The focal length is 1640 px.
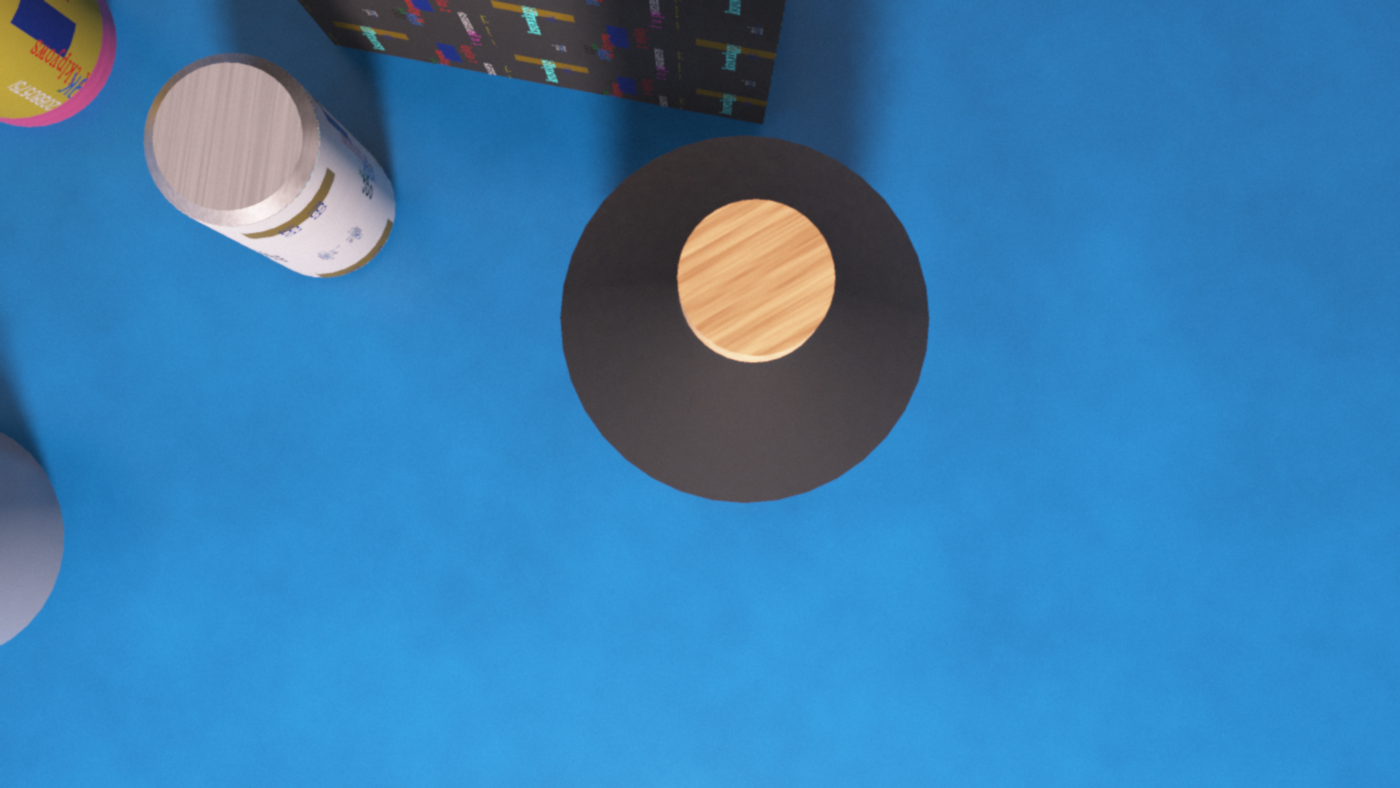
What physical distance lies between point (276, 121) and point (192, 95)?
0.027m

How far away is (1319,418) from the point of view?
62.3cm

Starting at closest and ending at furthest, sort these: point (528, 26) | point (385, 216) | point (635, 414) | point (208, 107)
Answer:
point (635, 414) < point (208, 107) < point (528, 26) < point (385, 216)

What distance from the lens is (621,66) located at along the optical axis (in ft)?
1.897

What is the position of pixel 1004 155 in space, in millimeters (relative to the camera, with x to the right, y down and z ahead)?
(116, -91, 628)

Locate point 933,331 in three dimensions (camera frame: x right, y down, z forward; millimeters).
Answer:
(89, -24, 625)

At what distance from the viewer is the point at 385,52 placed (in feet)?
2.053

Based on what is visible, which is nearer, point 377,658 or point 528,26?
point 528,26

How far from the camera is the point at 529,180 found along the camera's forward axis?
628mm

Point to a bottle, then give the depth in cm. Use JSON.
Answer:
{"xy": [744, 319], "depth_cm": 31.3}

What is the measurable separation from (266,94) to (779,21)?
0.510 ft

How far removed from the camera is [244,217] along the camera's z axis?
0.494m

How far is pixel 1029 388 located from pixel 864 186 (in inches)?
9.99

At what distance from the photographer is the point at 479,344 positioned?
2.048 feet

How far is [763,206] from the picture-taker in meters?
0.314

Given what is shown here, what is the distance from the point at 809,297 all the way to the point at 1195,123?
368 millimetres

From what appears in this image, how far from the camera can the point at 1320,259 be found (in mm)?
626

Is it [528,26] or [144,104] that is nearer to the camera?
[528,26]
